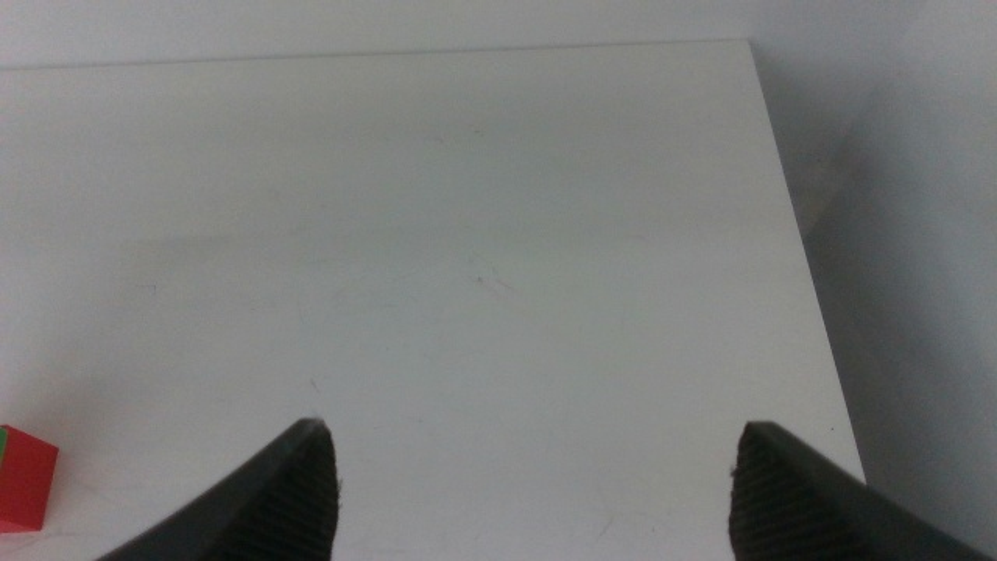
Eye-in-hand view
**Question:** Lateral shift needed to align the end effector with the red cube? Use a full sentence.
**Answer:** The arm's lateral step to align the jaws with the red cube is 28.3cm left.

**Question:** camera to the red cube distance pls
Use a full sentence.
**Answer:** The z-distance from the camera to the red cube is 41.6cm.

